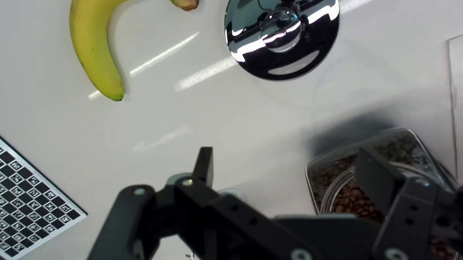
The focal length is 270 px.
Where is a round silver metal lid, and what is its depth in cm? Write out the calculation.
Pixel: (282, 31)
Edge pixels: (226, 40), (335, 40)
Span in pixels = 335 - 226 = 109 px
True span: about 12.9 cm
Distance from the camera = focal length * true span / span in pixels = 270 * 12.9 / 109 = 32.0 cm
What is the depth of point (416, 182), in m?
0.115
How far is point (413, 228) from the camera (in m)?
0.082
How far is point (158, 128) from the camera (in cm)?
41.4
